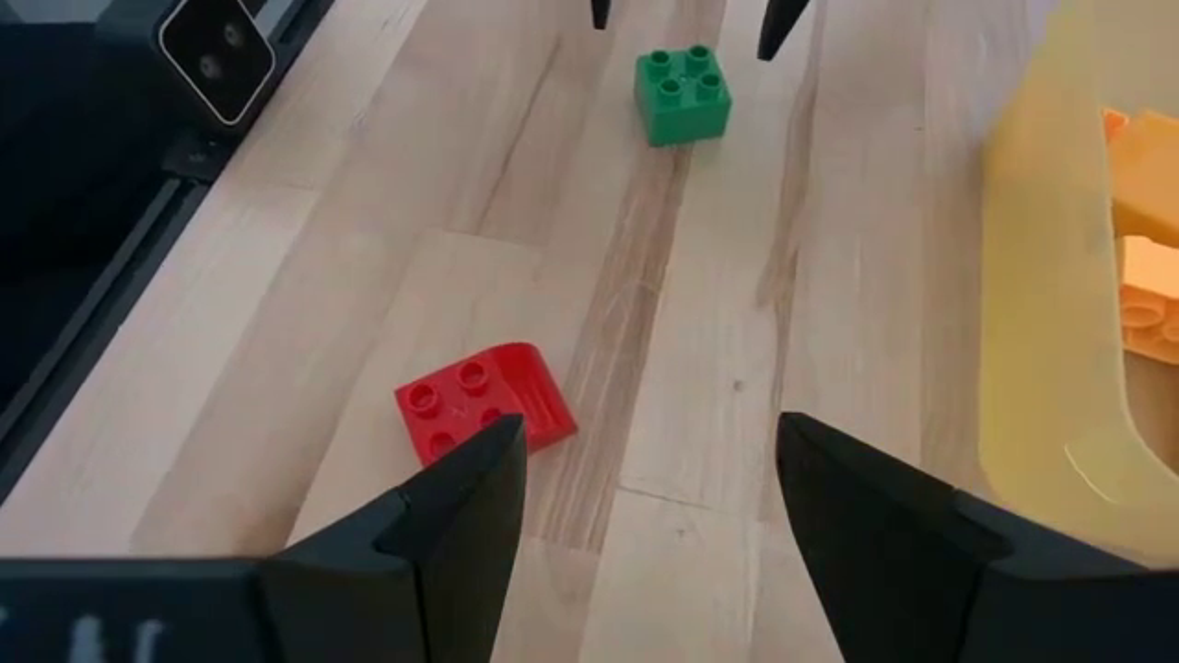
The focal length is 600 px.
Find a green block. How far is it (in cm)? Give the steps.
Pixel: (682, 91)
Edge pixels: (675, 53), (690, 140)
Size in pixels = √((690 - 675)² + (140 - 53)²) = 88 px
Physical size ≈ 3.4 cm
Distance from the camera = focal length × physical size / size in pixels = 600 × 3.4 / 88 = 23.2 cm
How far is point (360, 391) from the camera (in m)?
0.195
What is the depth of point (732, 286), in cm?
21.3
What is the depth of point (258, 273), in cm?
21.4
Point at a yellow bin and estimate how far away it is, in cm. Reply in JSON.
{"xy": [1078, 476], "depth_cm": 14.3}
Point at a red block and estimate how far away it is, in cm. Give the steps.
Pixel: (498, 383)
Edge pixels: (413, 440), (553, 382)
Size in pixels = √((553 - 413)² + (440 - 382)²) = 152 px
Physical size ≈ 4.5 cm
Distance from the camera = focal length × physical size / size in pixels = 600 × 4.5 / 152 = 17.8 cm
